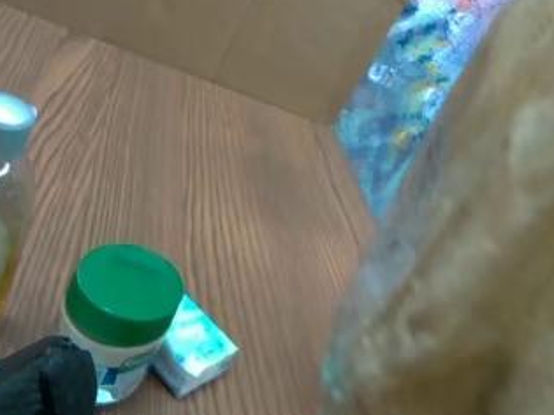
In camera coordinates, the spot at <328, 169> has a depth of 81.5 centimetres.
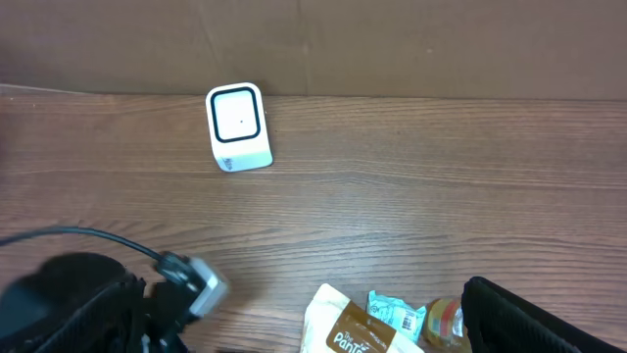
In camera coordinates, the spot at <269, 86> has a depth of 59.0 centimetres.
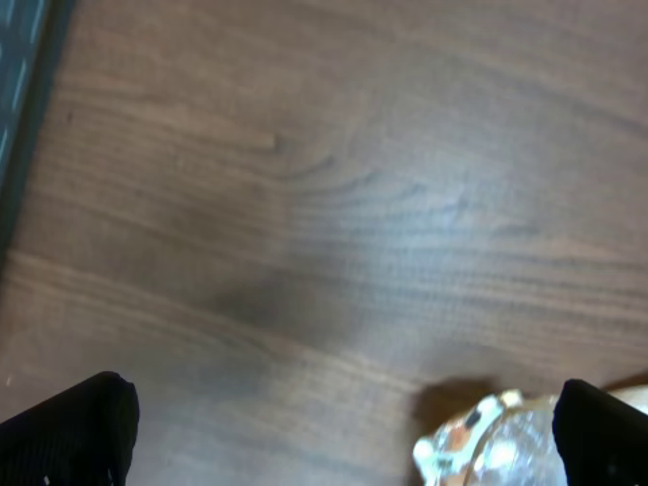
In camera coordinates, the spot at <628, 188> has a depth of 29.2 centimetres.
